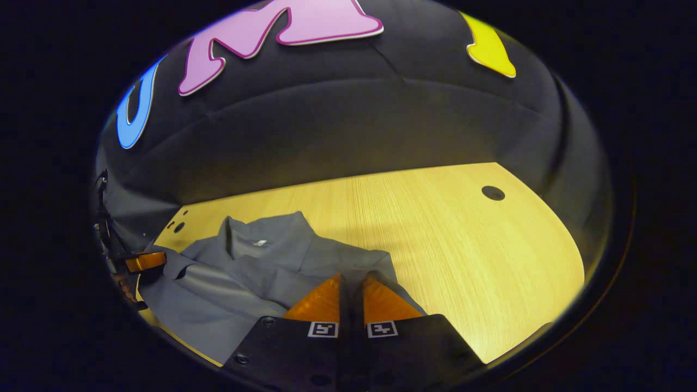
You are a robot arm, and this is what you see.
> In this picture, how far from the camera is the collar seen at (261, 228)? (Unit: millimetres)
~286 mm
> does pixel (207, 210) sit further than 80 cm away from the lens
no
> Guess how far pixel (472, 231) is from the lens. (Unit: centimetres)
~21.7 cm
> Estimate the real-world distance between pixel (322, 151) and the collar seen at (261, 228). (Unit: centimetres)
~20.3 cm
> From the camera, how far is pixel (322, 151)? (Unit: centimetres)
~32.8 cm
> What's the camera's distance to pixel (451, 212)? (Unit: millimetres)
~260 mm
